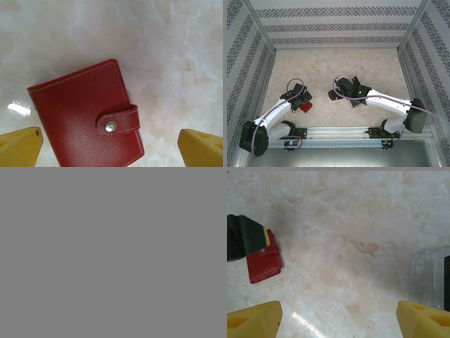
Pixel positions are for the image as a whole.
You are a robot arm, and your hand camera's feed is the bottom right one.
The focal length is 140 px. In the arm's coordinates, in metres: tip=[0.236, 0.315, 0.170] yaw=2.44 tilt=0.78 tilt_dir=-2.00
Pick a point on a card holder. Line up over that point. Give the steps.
Card holder: pixel (263, 266)
Where the gripper would land: (361, 301)
Offset right in the picture ≈ -0.202 m
Offset up in the picture ≈ 0.070 m
Picture right, in the arm's axes = (cos(yaw), sin(yaw)) = (cos(2.44), sin(2.44)) = (-0.764, 0.645)
Picture up, in the arm's axes = (-sin(yaw), cos(yaw)) = (-0.645, -0.764)
Move = offset right * picture right + offset up * picture up = -0.202 * (-0.764, 0.645) + 0.070 * (-0.645, -0.764) = (0.109, -0.184) m
Target = tip + move = (0.236, 0.315) + (0.109, -0.184) = (0.345, 0.131) m
Length of the move = sqrt(0.109^2 + (-0.184)^2) = 0.214 m
Lined up before moving (within 0.02 m)? 0.214 >= 0.02, so no
